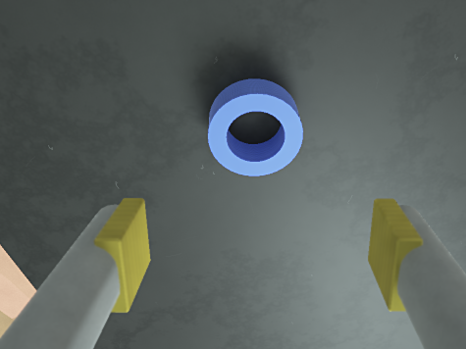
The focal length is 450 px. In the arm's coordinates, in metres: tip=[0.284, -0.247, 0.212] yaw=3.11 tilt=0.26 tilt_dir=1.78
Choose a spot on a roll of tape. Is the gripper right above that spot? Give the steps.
Roll of tape: pixel (259, 153)
Spot straight below the gripper: (245, 68)
Offset right in the picture ≈ 0.008 m
Offset up in the picture ≈ -0.048 m
Picture right, in the arm's axes = (cos(yaw), sin(yaw)) = (cos(3.11), sin(3.11)) = (-1.000, 0.032)
Picture up, in the arm's axes = (-sin(yaw), cos(yaw)) = (-0.032, -1.000)
Move = offset right × picture right + offset up × picture up = 0.008 × (-1.000, 0.032) + (-0.048) × (-0.032, -1.000) = (-0.006, 0.048) m
Target = tip + move = (0.284, -0.247) + (-0.006, 0.048) = (0.278, -0.199) m
Length of the move = √((-0.006)² + 0.048²) = 0.048 m
Lined up (within 0.02 m)? 0.048 ≥ 0.02, so no
